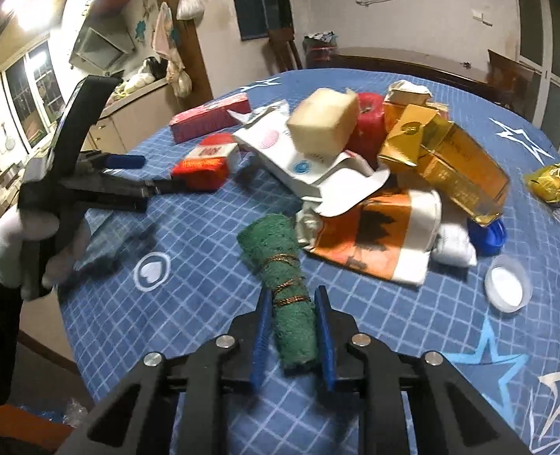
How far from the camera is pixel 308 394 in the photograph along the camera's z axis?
96 mm

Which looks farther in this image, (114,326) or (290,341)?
(114,326)

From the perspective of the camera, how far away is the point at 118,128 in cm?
112.8

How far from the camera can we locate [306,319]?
0.318ft

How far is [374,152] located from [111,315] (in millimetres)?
244

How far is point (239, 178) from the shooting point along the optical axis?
23.0cm

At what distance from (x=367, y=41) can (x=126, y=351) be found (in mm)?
2371

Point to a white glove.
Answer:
[15, 246]

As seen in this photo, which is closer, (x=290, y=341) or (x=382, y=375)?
(x=382, y=375)

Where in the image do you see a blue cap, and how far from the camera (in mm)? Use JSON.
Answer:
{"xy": [489, 236], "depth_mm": 131}

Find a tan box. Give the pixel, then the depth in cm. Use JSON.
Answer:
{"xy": [325, 121], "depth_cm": 13.3}

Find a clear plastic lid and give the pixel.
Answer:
(506, 283)

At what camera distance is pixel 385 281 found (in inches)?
5.18

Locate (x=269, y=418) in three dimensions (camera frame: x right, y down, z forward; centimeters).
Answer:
(-0.7, 9.3, 9.0)

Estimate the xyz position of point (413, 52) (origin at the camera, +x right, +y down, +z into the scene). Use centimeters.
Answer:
(88.8, -123.4, 113.3)

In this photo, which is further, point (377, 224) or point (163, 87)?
point (163, 87)

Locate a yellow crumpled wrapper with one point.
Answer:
[555,183]

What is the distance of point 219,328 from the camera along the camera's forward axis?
12.9 centimetres

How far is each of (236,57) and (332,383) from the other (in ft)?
5.804

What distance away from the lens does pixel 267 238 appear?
121 mm

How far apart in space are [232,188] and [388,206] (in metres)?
0.144

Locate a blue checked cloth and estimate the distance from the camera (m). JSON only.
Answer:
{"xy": [198, 312], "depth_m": 0.138}

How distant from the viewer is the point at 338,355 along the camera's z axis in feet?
0.224
